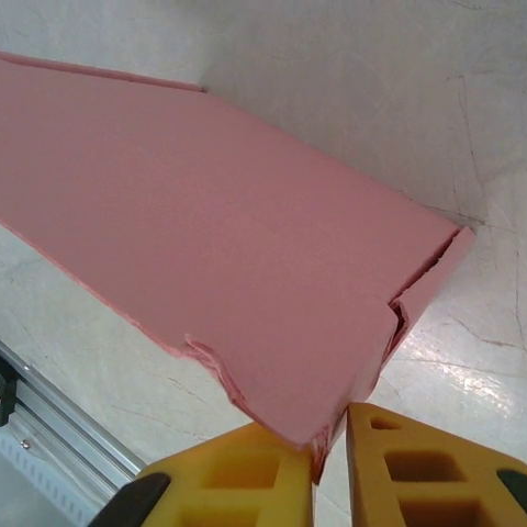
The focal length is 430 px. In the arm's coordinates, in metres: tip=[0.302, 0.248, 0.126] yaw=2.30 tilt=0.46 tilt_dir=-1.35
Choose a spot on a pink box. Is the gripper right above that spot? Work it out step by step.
Pink box: at (260, 258)
Going straight down, the gripper lands at: (429, 286)
Error right in the image ≈ -0.020 m
Error up in the image ≈ 0.035 m
Image right, in the arm's axes = (cos(yaw), sin(yaw)) = (cos(2.30), sin(2.30)) = (-0.666, 0.746)
Image up, in the arm's axes = (-sin(yaw), cos(yaw)) = (-0.746, -0.666)
Move = error right × image right + error up × image up = -0.020 × (-0.666, 0.746) + 0.035 × (-0.746, -0.666) = (-0.013, -0.038) m
Target = tip + move = (0.302, 0.248) + (-0.013, -0.038) = (0.289, 0.210) m
Distance to move = √((-0.013)² + (-0.038)²) = 0.040 m
Lined up (within 0.02 m)? 0.040 ≥ 0.02, so no
